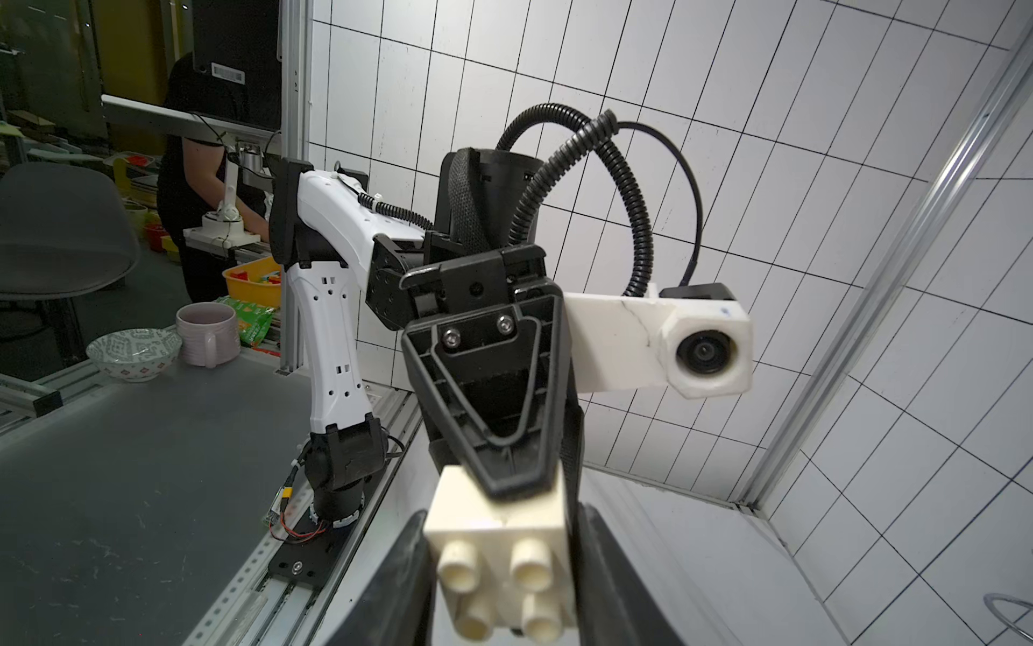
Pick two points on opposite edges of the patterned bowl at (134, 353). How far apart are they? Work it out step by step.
Actual size ≈ 10.0 cm
Edges: (134, 328), (134, 382)
Size in pixels = 382 - 328 = 54 px
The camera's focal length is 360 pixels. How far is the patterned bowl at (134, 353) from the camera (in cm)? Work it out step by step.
Distance = focal length · actual size / size in pixels = 360 · 10.0 / 54 = 66.7 cm
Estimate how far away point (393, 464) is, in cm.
62.8
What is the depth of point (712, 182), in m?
0.596
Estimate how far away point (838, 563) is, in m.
0.587
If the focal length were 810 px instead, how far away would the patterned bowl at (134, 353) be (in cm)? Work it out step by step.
Distance = focal length · actual size / size in pixels = 810 · 10.0 / 54 = 150.0 cm
